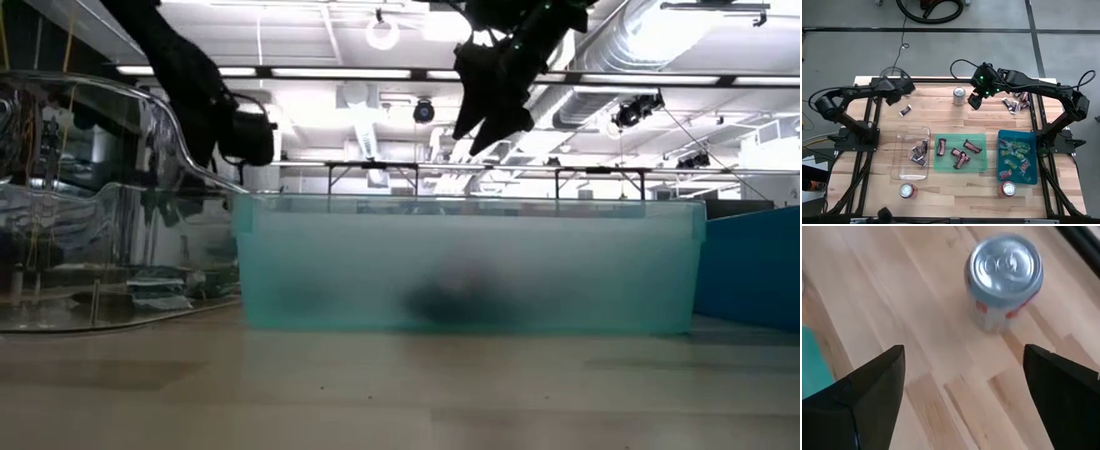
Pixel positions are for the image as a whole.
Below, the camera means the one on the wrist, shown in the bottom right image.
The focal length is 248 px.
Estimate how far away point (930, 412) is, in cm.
28.8
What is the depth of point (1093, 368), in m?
0.28
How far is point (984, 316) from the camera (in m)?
0.23
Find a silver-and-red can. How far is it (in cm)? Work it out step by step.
Position in the image: (1004, 281)
Edge pixels: (971, 254), (1026, 303)
Size in the image = √((1026 − 971)² + (303 − 254)²) = 74 px
Physical size ≈ 5.8 cm
Depth = focal length × physical size / size in the image = 248 × 5.8 / 74 = 19.4 cm
